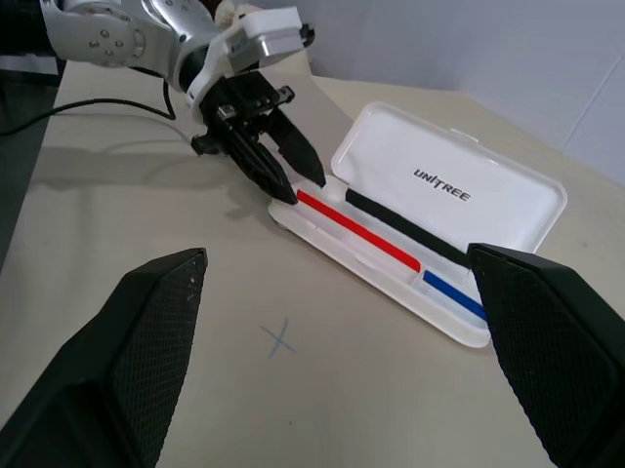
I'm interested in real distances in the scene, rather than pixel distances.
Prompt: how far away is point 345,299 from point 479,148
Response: Somewhere around 19.1 cm.

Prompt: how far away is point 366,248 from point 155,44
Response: Somewhere around 22.7 cm.

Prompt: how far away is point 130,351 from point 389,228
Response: Somewhere around 30.9 cm.

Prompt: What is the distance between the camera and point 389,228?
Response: It's 35.1 cm away.

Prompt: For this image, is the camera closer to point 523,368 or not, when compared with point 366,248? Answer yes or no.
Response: Yes.

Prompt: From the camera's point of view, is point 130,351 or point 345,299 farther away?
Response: Point 345,299 is the more distant one.

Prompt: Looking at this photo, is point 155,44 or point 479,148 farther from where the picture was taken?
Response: Point 479,148 is further.

